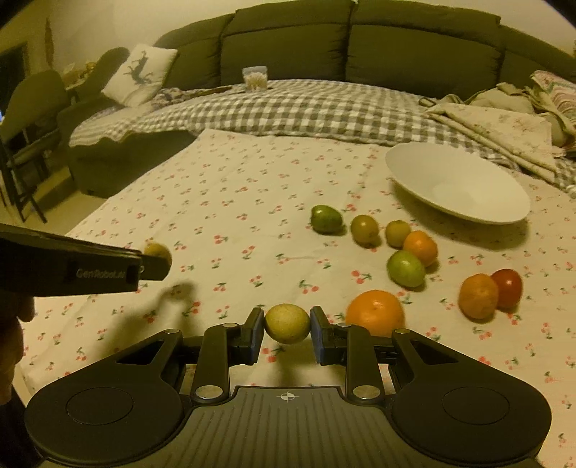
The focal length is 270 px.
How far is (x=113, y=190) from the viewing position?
0.98 metres

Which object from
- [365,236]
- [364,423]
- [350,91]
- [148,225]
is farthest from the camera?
[350,91]

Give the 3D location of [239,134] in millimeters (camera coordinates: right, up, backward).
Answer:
(-109, 253, -549)

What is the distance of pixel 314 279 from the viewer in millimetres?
232

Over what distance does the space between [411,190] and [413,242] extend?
0.218 ft

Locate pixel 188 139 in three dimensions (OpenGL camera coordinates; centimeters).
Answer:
(-26.1, 28.2, -62.2)

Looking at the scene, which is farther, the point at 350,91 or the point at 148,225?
the point at 350,91

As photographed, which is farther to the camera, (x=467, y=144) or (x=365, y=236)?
(x=467, y=144)

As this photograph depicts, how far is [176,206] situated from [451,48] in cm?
100.2

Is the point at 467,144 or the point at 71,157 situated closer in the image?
the point at 467,144

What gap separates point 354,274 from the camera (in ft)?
0.76

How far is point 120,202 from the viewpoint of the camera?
1.249ft

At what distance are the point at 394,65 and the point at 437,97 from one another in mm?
192

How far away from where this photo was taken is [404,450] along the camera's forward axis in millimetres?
37

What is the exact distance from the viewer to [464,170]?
1.110 feet

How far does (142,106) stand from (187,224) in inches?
40.20

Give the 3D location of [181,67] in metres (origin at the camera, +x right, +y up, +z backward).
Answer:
(-0.534, 0.899, -1.034)

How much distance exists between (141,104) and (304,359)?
132.5cm

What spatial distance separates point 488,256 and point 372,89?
2.365ft

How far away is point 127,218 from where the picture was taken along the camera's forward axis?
34.2 centimetres

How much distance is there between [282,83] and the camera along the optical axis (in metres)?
0.83

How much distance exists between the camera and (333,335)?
100mm

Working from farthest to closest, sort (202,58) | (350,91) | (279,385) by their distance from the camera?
(202,58)
(350,91)
(279,385)
